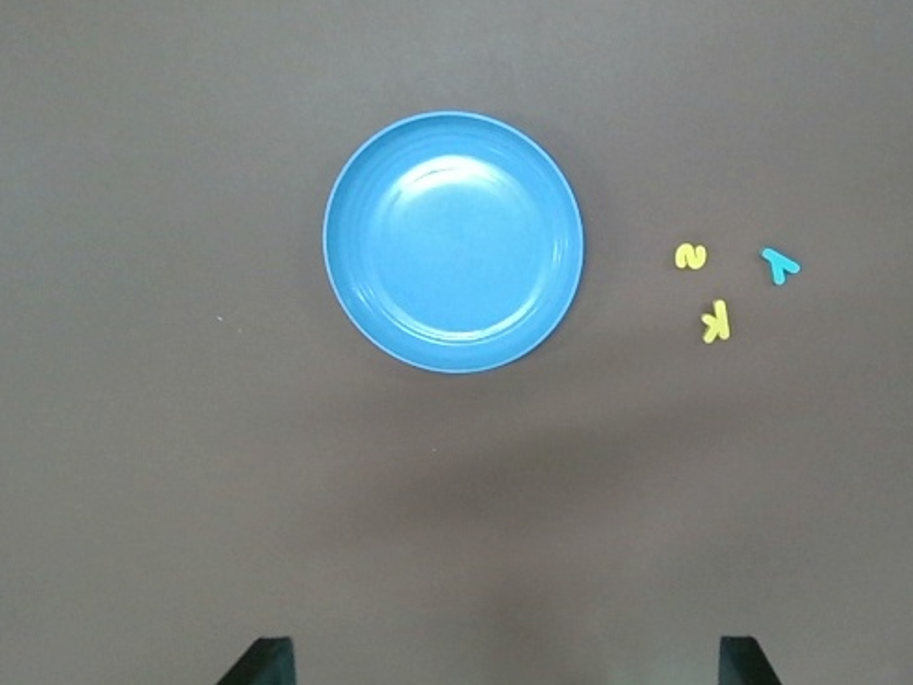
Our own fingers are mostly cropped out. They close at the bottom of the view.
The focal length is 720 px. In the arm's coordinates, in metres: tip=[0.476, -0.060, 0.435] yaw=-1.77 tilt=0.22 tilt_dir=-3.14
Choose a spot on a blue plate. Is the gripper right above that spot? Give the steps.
Blue plate: pixel (453, 242)
Going straight down, the gripper lands at: (517, 297)
Error right in the image ~ -0.048 m
Error up in the image ~ 0.045 m
Image right, in the arm's axes = (cos(yaw), sin(yaw)) = (cos(-1.77), sin(-1.77)) = (-0.198, -0.980)
Image up, in the arm's axes = (-sin(yaw), cos(yaw)) = (0.980, -0.198)
Move = error right * image right + error up * image up = -0.048 * (-0.198, -0.980) + 0.045 * (0.980, -0.198) = (0.054, 0.038) m
New position = tip + move = (0.476, -0.060) + (0.054, 0.038) = (0.530, -0.022) m
Distance to move = sqrt(0.054**2 + 0.038**2) = 0.066 m
Lined up (within 0.02 m)? 0.066 >= 0.02, so no
